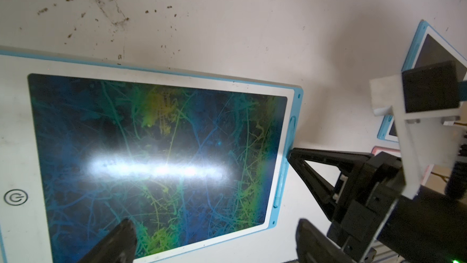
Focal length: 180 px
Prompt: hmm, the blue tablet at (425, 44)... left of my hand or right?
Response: It's right for the blue tablet at (425, 44).

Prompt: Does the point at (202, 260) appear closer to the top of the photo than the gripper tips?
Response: No.

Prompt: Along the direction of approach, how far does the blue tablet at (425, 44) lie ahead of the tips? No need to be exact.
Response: 27 centimeters more.

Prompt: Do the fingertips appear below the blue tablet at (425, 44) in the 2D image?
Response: Yes.

